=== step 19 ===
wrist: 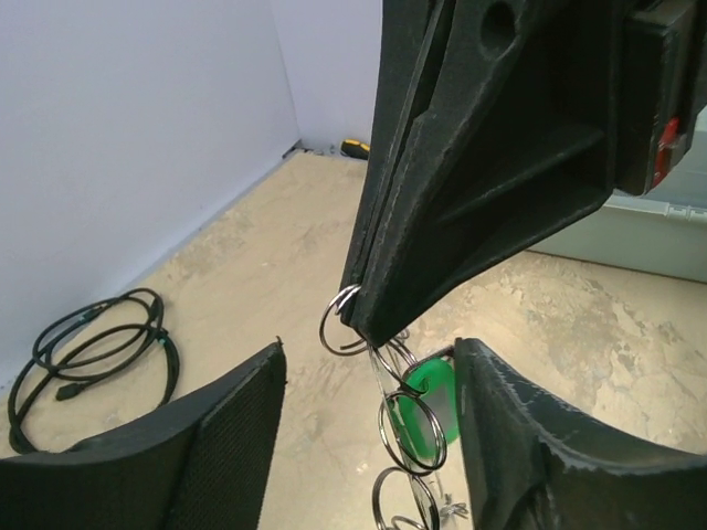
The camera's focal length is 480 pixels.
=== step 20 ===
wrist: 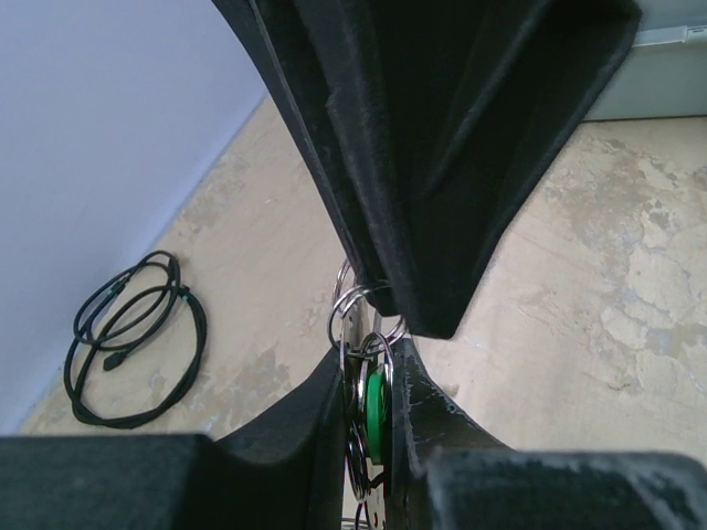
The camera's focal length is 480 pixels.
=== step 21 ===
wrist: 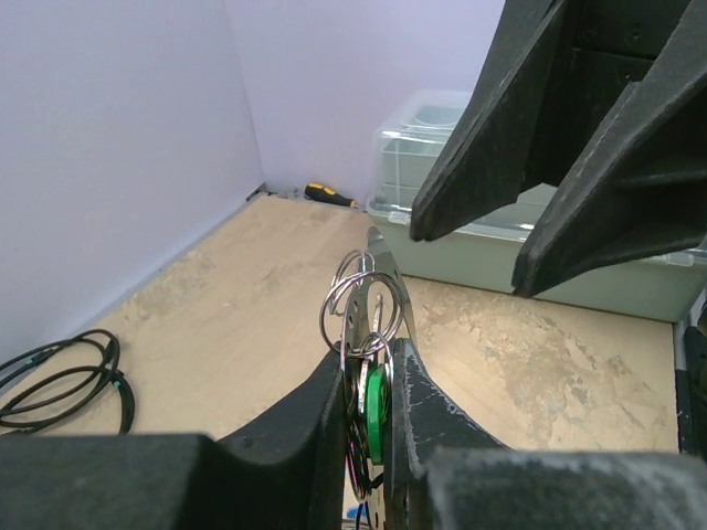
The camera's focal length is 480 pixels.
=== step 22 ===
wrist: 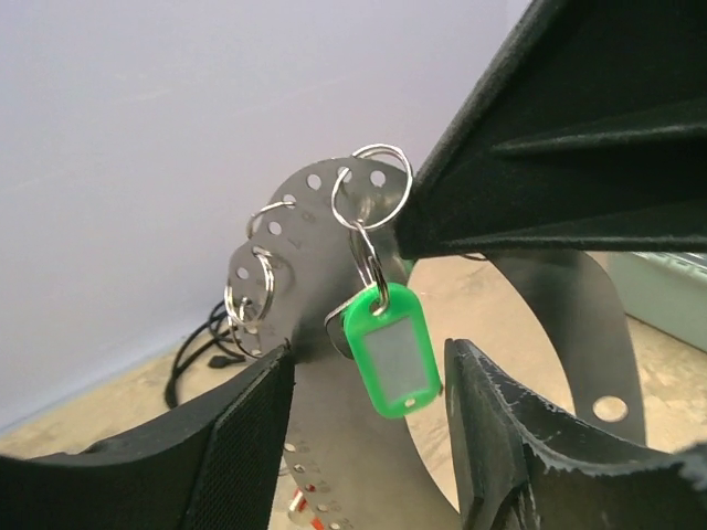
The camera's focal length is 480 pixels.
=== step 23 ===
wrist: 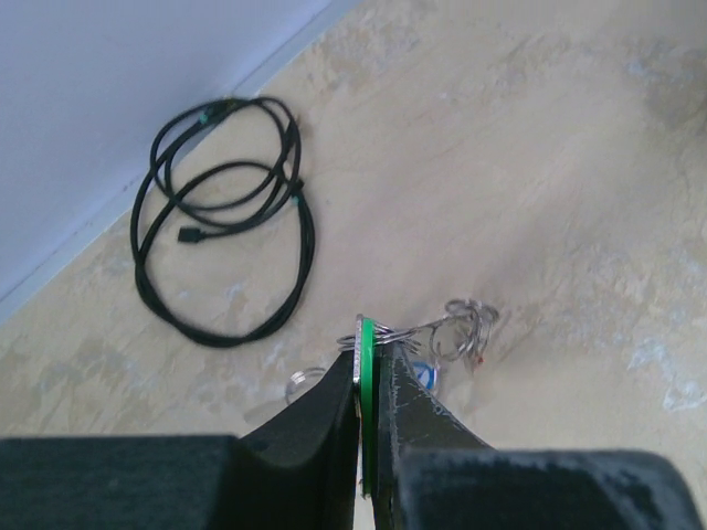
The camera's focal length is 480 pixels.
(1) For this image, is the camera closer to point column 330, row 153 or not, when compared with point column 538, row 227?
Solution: no
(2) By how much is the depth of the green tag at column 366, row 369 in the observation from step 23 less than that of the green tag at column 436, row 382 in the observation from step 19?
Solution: 2.3 cm
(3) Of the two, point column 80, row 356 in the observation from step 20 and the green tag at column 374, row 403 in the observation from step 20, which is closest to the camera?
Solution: the green tag at column 374, row 403 in the observation from step 20
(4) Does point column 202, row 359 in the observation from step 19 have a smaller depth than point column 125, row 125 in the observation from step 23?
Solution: no
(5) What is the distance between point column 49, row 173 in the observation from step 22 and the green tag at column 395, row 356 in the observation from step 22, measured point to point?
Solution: 53.1 cm
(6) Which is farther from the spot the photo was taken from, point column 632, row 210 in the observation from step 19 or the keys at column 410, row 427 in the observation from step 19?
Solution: point column 632, row 210 in the observation from step 19
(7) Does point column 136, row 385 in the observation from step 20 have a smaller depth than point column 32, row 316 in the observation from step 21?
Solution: yes
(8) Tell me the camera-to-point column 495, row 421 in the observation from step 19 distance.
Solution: 9.1 cm
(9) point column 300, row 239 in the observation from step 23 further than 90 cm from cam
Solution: no
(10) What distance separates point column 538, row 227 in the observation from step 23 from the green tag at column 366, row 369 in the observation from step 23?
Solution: 31.1 cm
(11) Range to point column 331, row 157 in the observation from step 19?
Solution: 88.3 cm
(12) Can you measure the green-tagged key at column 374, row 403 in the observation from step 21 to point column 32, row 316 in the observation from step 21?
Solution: 66.3 cm
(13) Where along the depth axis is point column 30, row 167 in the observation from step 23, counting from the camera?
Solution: 43.3 cm
